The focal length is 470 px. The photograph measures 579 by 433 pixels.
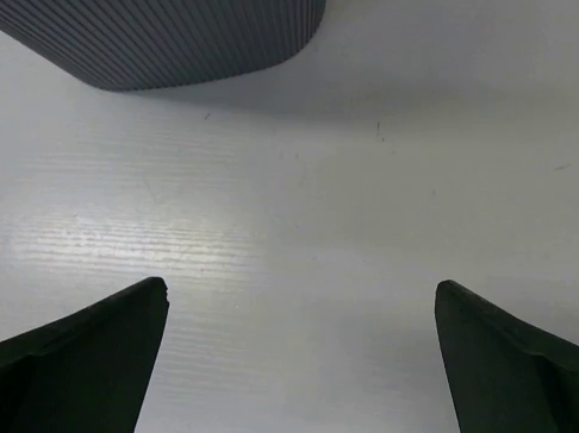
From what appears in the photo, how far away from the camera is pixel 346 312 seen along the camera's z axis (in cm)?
29.6

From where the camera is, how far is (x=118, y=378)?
116 mm

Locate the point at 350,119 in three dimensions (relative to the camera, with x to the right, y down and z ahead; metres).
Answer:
(0.041, -0.065, 0.313)

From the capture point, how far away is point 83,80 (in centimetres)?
32.0

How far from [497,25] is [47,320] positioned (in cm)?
36.1

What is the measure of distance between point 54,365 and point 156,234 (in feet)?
0.755

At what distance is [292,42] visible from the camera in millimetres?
302

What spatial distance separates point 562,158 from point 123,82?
0.962 ft

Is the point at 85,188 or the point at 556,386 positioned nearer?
the point at 556,386

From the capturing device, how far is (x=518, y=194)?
296mm

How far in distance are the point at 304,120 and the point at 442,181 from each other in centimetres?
10.0

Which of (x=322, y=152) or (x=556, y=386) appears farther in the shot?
(x=322, y=152)

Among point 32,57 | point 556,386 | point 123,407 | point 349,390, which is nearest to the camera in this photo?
point 556,386

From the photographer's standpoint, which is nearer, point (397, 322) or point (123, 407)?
point (123, 407)

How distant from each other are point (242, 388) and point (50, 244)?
160 millimetres

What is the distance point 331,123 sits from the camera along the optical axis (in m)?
0.314

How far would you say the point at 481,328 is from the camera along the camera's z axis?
0.337ft

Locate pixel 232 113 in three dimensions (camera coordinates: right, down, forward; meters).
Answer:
(-0.038, -0.069, 0.321)

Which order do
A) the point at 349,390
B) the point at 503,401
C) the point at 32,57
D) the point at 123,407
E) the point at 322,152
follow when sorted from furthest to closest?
the point at 32,57
the point at 322,152
the point at 349,390
the point at 123,407
the point at 503,401

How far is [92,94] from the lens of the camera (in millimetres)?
332

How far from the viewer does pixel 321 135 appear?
0.313 meters

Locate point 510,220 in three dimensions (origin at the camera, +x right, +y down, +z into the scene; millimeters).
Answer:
(143, 3, 295)
